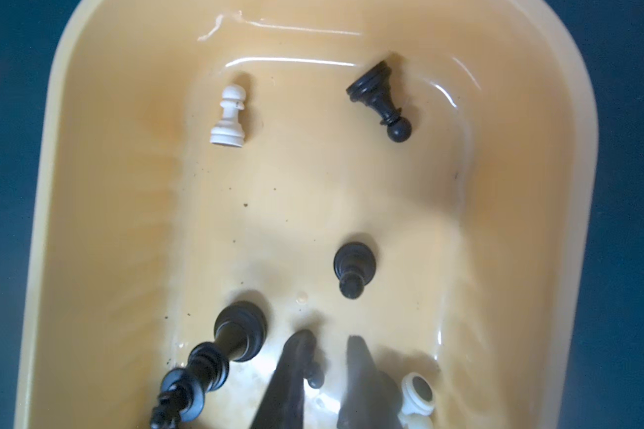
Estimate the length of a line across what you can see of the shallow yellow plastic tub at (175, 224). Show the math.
Physical span: about 16.5 cm
Edges: (37, 194), (584, 239)
Span in the image = sqrt((584 - 37)^2 + (239 - 194)^2) = 549 px
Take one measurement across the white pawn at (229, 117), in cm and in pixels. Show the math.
Physical span: about 2.7 cm
Edges: (226, 145), (233, 85)
Span in the image = sqrt((233 - 226)^2 + (145 - 85)^2) = 60 px
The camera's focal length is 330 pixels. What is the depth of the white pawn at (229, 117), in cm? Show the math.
Distance from the camera = focal length * physical span / span in the image = 330 * 2.7 / 60 = 14.9 cm
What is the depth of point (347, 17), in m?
0.136
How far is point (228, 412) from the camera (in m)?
0.171
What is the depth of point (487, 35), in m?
0.112
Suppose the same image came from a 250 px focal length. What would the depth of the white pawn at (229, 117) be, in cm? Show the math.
Distance from the camera = focal length * physical span / span in the image = 250 * 2.7 / 60 = 11.2 cm
